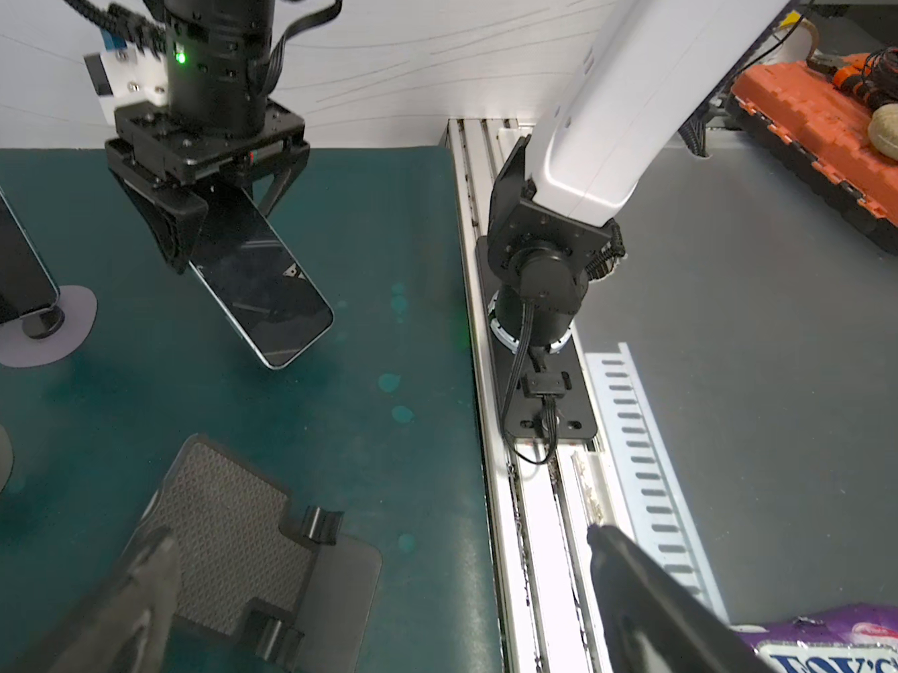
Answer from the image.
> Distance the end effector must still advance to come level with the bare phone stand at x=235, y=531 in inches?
3.3
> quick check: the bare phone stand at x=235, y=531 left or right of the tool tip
left
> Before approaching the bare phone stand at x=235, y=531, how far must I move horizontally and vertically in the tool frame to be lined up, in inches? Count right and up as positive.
-2.8, -4.0
